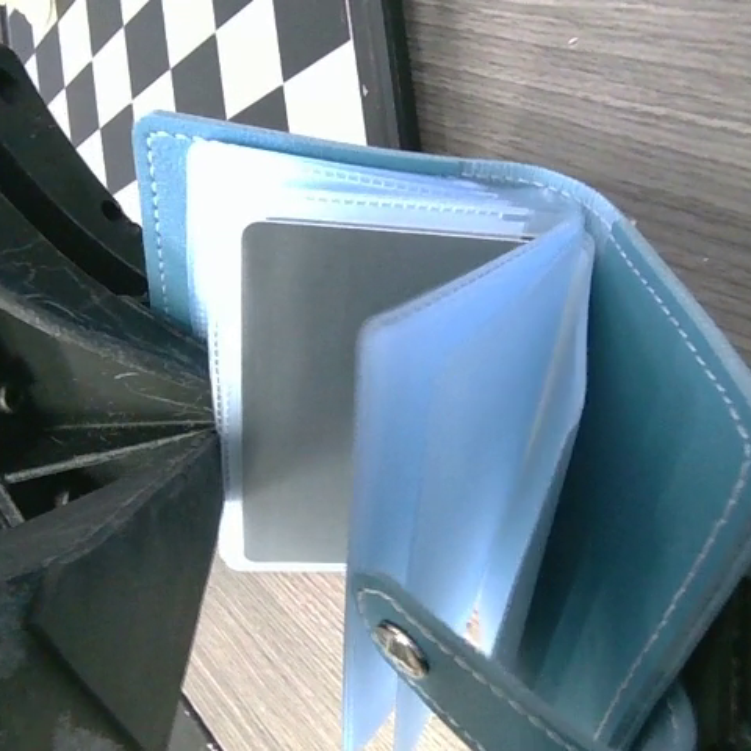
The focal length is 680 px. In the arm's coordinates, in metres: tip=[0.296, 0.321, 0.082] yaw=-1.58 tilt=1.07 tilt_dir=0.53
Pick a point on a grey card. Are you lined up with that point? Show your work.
Grey card: pixel (332, 274)
Where the gripper would land if it went straight down: (553, 430)
Offset right in the image ≈ 0.017 m (measured parallel to the ground, though from here the point appears left of the landing spot)
Offset up in the image ≈ 0.035 m
Image right, in the arm's axes = (cos(yaw), sin(yaw)) = (cos(-1.58), sin(-1.58)) = (-0.009, -1.000)
Image up, in the arm's axes = (-sin(yaw), cos(yaw)) = (1.000, -0.009)
Move = offset right × image right + offset up × image up = 0.017 × (-0.009, -1.000) + 0.035 × (1.000, -0.009) = (0.035, -0.017) m
Goal = tip + move = (0.296, 0.321) + (0.035, -0.017) = (0.331, 0.304) m
Length of the move = √(0.035² + (-0.017)²) = 0.039 m
Lined up (within 0.02 m)? 0.039 ≥ 0.02, so no
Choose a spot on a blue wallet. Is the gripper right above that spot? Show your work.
Blue wallet: pixel (617, 559)
Where the gripper would land if it went straight down: (553, 430)
Offset right in the image ≈ 0.061 m
Offset up in the image ≈ -0.007 m
Image right, in the arm's axes = (cos(yaw), sin(yaw)) = (cos(-1.58), sin(-1.58)) = (-0.009, -1.000)
Image up, in the arm's axes = (-sin(yaw), cos(yaw)) = (1.000, -0.009)
Move = offset right × image right + offset up × image up = 0.061 × (-0.009, -1.000) + (-0.007) × (1.000, -0.009) = (-0.008, -0.061) m
Goal = tip + move = (0.296, 0.321) + (-0.008, -0.061) = (0.288, 0.260) m
Length of the move = √((-0.008)² + (-0.061)²) = 0.062 m
Lined up (within 0.02 m)? 0.062 ≥ 0.02, so no
